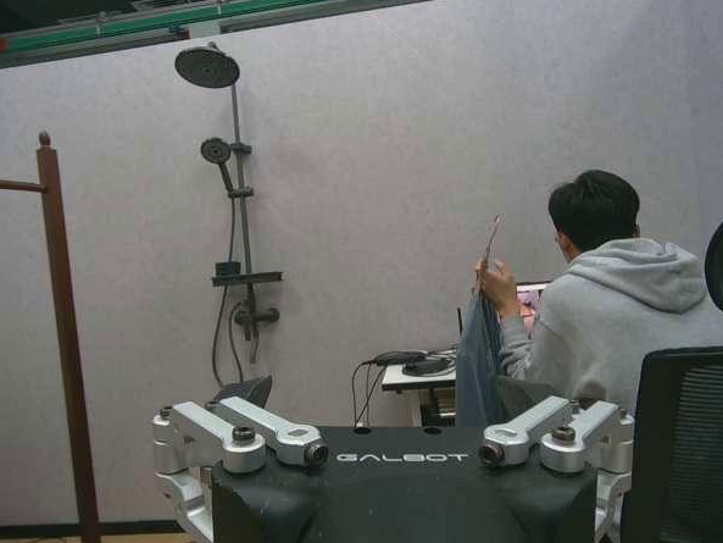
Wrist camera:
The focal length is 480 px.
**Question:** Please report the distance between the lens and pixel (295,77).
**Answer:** Estimated at 202.6 centimeters.

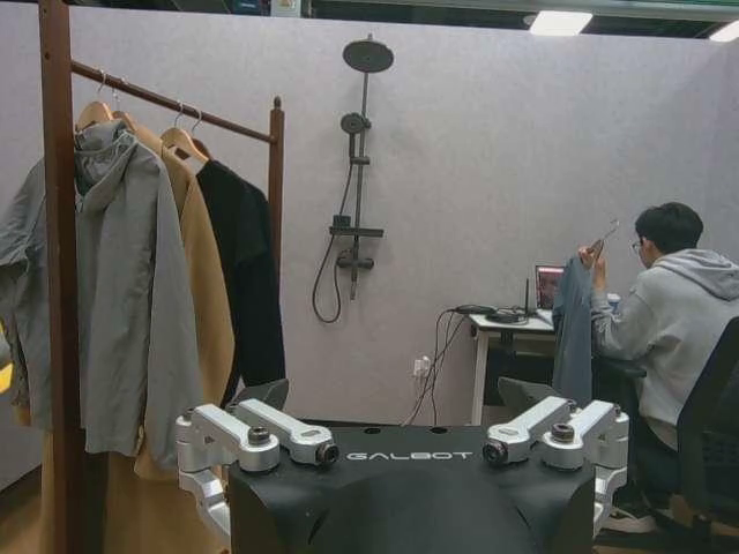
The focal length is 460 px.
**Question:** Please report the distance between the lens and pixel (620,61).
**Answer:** Estimated at 228.6 centimeters.

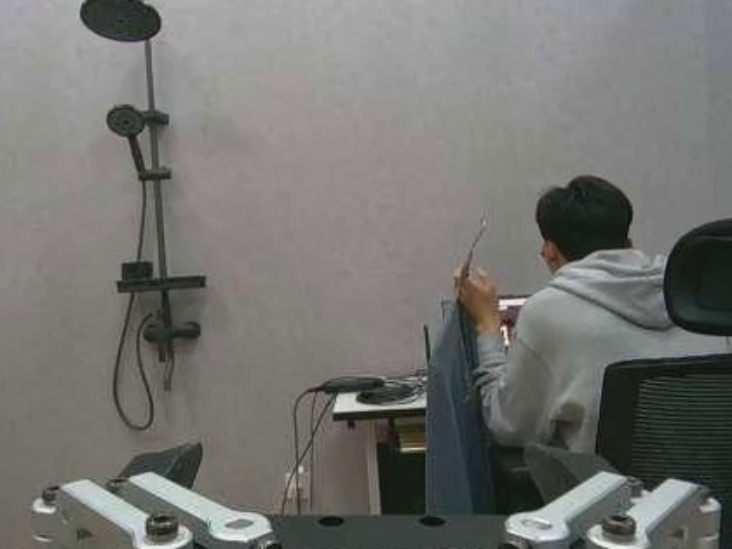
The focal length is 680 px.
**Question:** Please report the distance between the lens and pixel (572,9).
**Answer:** Estimated at 225.7 centimeters.

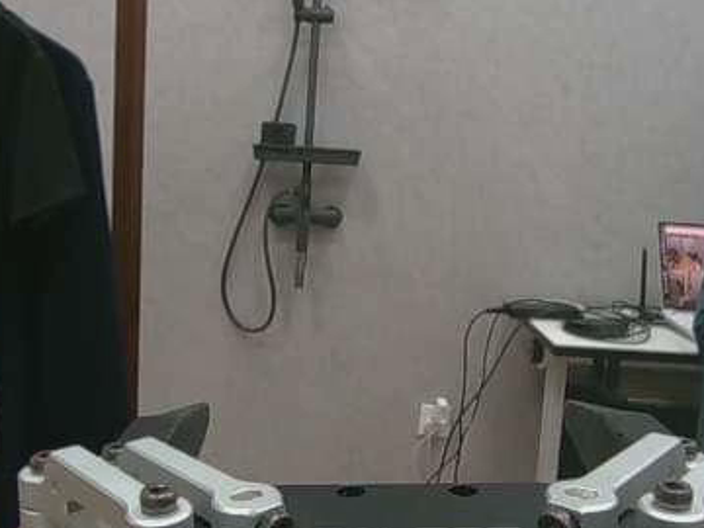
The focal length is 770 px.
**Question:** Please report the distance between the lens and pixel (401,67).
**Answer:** Estimated at 205.0 centimeters.

